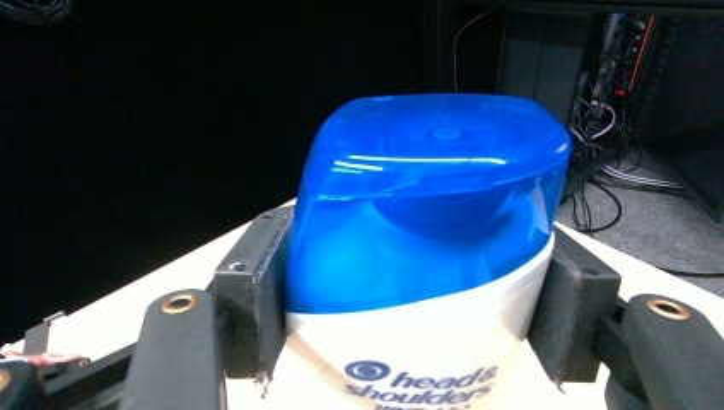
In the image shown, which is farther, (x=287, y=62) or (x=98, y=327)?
(x=287, y=62)

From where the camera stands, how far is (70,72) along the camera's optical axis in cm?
74.3

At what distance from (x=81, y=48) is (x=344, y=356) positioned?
3.065ft

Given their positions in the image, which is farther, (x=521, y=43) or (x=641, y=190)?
(x=641, y=190)

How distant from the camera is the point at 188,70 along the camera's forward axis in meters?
0.861

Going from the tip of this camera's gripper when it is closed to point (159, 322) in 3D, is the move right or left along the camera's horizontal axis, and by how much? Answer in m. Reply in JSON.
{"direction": "left", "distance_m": 0.042}

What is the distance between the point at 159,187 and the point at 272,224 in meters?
0.961

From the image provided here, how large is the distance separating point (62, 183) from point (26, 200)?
0.233 ft

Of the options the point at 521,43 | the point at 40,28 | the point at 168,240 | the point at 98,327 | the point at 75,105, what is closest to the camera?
the point at 98,327

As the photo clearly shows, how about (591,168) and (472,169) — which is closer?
(472,169)

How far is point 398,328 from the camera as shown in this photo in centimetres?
7.0

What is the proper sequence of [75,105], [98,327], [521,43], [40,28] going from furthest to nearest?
1. [521,43]
2. [75,105]
3. [40,28]
4. [98,327]

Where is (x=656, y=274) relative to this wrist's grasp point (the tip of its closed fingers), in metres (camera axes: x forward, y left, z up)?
(0.235, -0.271, -0.056)

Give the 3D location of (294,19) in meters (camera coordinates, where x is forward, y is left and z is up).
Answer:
(0.956, 0.171, 0.483)

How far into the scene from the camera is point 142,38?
0.789 meters

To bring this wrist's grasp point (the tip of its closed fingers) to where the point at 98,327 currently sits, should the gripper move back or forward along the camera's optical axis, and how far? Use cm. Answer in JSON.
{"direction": "forward", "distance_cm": 28.7}

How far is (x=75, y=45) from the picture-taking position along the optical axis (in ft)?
2.403

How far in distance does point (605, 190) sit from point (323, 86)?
1.127 m

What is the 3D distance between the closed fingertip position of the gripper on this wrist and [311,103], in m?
1.020

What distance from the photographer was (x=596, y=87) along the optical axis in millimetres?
1310

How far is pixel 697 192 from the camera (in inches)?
45.86

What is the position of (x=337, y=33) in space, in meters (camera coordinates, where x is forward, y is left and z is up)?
(1.036, 0.065, 0.484)

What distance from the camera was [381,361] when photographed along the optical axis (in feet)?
0.243

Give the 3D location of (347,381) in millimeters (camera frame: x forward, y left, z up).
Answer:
(79, 3, -37)

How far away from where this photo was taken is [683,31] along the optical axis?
1.186 meters

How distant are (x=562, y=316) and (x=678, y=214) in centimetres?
156.8
